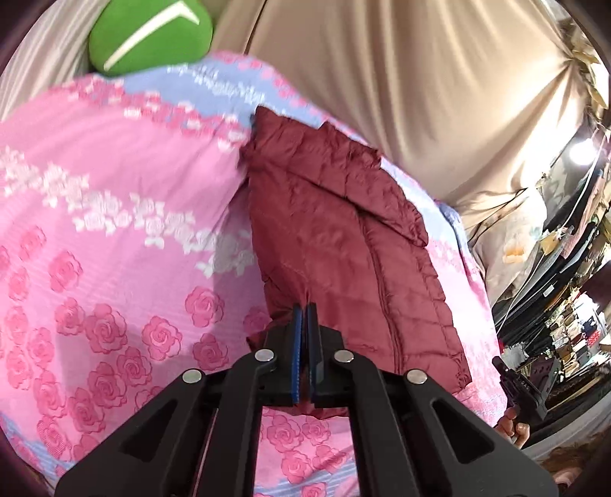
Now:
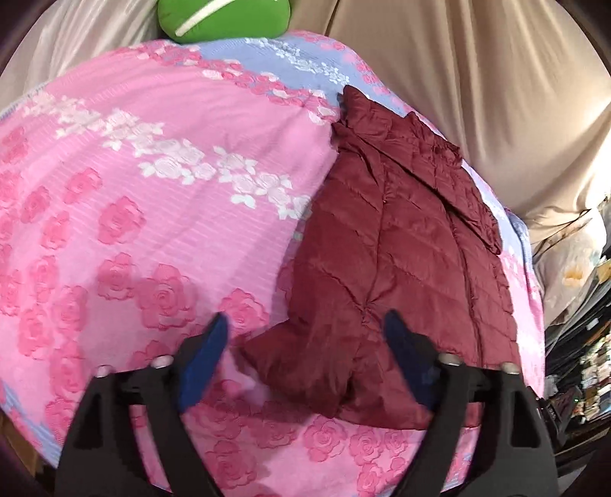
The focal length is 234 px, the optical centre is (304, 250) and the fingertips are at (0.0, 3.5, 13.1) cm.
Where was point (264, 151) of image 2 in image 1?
[172, 191]
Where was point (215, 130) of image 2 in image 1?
[131, 176]
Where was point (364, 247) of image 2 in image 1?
[267, 265]
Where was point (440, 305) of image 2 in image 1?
[345, 308]
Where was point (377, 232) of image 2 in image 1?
[280, 248]
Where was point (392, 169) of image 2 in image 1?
[298, 185]
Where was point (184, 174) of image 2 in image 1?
[107, 225]
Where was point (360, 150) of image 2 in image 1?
[268, 171]
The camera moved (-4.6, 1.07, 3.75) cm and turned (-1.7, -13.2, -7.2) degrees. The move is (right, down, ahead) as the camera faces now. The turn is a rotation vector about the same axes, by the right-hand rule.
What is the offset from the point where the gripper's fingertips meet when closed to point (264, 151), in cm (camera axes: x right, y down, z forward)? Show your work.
In image 1: (172, 191)
Lens distortion: too large to triangulate
Estimated depth ~ 23.1 cm
Right of the camera ~ -4.3 cm
Down from the camera ~ -10.5 cm
Offset = (right, down, depth) - fingertips = (-4.3, -10.5, 23.1) - (0.0, 3.5, 13.1) = (-4.3, -14.0, 10.0) cm
Would closing now pinch that exact spot? no
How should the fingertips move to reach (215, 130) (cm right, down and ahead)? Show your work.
In image 1: (131, 176)
Lens distortion: too large to triangulate
Estimated depth ~ 21.5 cm
Right of the camera ~ -9.6 cm
Down from the camera ~ -12.9 cm
Offset = (right, down, depth) - fingertips = (-9.6, -12.9, 21.5) - (0.0, 3.5, 13.1) = (-9.6, -16.4, 8.4) cm
Would closing now pinch that exact spot? no
